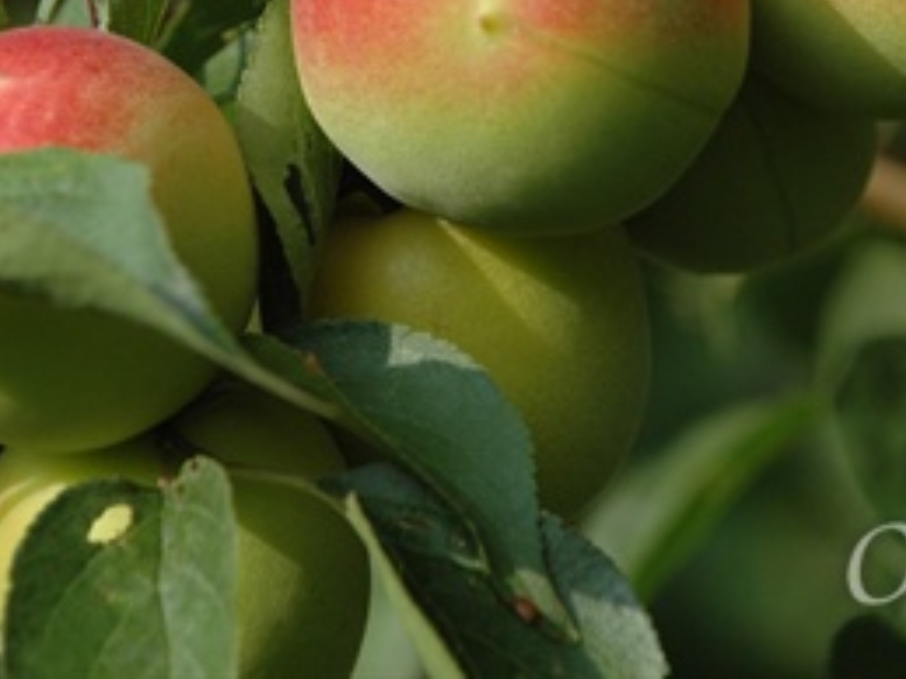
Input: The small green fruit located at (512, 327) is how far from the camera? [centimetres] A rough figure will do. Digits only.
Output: 37
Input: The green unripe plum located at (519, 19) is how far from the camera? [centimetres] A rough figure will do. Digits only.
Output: 35
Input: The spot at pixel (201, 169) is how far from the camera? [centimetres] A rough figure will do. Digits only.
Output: 36
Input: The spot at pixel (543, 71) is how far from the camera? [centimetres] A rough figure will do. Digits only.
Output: 35
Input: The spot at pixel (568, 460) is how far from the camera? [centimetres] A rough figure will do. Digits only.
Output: 38
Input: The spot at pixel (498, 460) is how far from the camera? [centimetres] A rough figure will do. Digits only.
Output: 35
